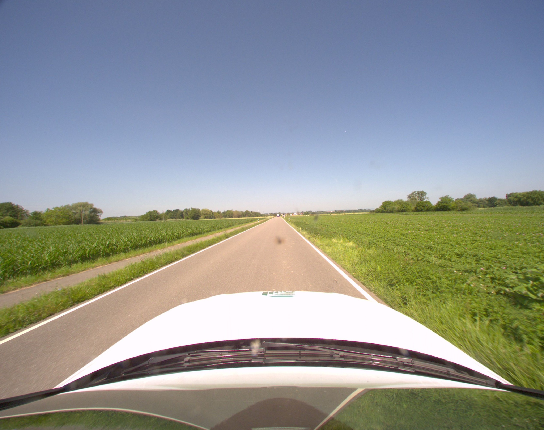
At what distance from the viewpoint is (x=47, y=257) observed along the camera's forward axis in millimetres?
8529

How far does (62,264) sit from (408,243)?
1545cm

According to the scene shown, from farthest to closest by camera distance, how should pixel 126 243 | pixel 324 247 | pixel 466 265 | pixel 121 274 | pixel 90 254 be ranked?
pixel 126 243 > pixel 90 254 > pixel 324 247 > pixel 121 274 > pixel 466 265

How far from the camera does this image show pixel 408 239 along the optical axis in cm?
1080

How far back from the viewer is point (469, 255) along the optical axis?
6505 millimetres

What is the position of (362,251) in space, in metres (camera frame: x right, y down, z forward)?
(3.15, 1.33, 7.36)

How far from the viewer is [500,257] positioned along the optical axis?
18.9 feet

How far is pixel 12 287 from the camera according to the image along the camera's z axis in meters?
6.30

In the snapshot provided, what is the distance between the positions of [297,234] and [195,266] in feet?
34.5

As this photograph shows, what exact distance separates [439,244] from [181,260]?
1091 cm

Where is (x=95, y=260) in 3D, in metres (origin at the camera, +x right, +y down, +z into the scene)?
(-9.12, 2.34, 10.31)

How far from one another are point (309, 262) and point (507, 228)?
19162 mm

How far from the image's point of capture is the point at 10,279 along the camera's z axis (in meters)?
7.05

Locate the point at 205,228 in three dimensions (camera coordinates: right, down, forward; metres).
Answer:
(-9.61, 2.01, 27.88)

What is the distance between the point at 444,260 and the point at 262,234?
12.8 m

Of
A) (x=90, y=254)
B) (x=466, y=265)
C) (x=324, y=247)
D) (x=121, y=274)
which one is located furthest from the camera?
(x=90, y=254)

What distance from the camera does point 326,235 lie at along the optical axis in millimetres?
11371

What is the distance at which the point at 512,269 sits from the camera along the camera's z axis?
5241 millimetres

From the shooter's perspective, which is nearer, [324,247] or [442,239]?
[324,247]

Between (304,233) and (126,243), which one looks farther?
(304,233)

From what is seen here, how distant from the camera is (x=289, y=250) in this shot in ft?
29.1

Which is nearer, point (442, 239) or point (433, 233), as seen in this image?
point (442, 239)

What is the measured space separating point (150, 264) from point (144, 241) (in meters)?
8.83
